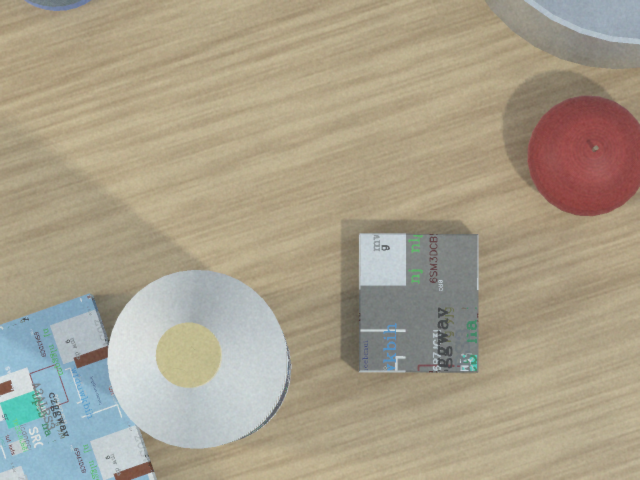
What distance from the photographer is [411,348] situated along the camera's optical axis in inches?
54.96

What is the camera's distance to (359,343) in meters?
1.397

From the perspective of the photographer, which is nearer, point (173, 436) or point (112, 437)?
point (173, 436)

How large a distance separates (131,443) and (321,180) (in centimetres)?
19.1

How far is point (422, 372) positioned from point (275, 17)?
22.8 centimetres

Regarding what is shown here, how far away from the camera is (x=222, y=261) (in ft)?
4.676

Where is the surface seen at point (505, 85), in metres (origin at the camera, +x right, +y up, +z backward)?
(0.110, 0.092, -1.433)

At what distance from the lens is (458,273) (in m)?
1.399

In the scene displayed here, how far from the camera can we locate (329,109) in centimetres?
143.2

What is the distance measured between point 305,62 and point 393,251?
5.03 inches

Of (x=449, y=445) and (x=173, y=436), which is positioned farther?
(x=449, y=445)

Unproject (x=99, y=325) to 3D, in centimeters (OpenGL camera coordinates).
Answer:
(-12.8, -5.0, -140.1)

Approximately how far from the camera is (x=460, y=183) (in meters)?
1.429

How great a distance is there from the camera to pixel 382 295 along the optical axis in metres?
1.398

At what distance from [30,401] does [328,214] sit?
8.11 inches

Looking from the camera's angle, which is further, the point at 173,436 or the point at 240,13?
the point at 240,13

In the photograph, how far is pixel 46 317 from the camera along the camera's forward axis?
140.1 cm

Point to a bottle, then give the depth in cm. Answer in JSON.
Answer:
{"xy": [198, 360], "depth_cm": 111.0}
